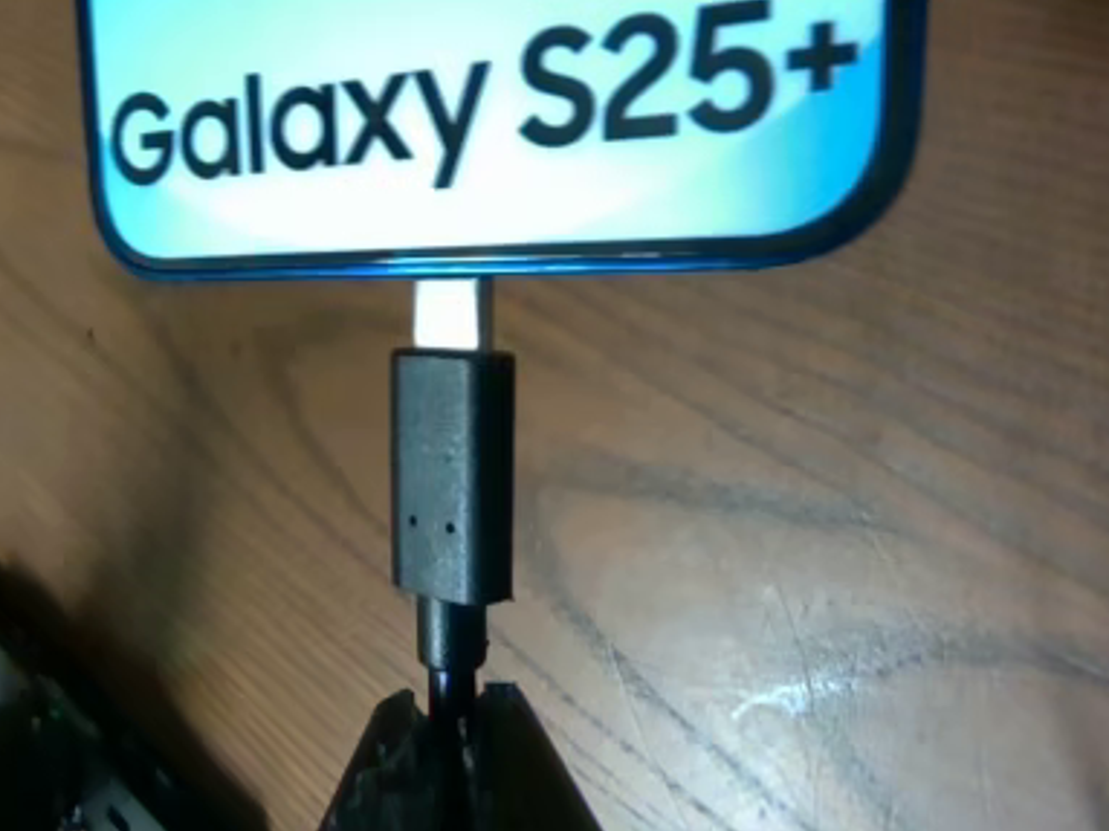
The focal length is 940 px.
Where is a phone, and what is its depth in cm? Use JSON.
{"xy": [418, 94], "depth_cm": 7.1}
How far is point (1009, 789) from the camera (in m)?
0.195
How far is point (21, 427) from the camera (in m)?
0.439
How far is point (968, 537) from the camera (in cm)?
20.1
